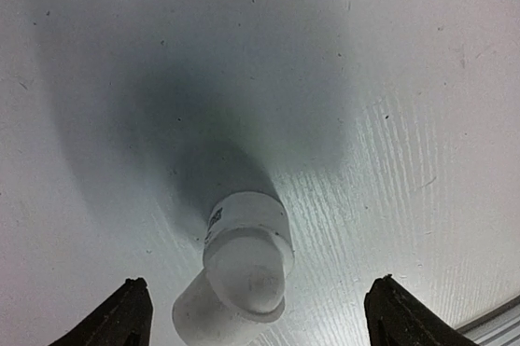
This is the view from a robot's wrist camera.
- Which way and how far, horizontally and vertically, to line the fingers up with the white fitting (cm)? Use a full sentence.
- The alignment correction needed for the white fitting in the end effector's frame is 1.1 cm to the left and 0.3 cm down.
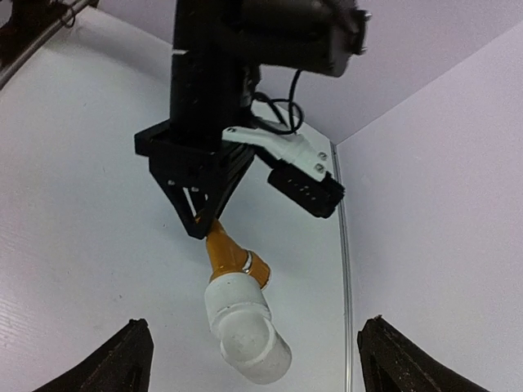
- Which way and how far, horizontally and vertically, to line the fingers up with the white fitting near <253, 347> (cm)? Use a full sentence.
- The alignment correction needed for the white fitting near <253, 347> in the end effector's frame is 0.3 cm to the left and 4.3 cm down.
